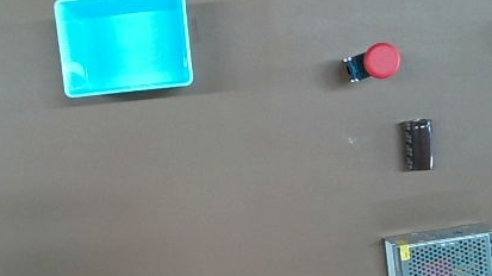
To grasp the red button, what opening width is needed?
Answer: 40 millimeters
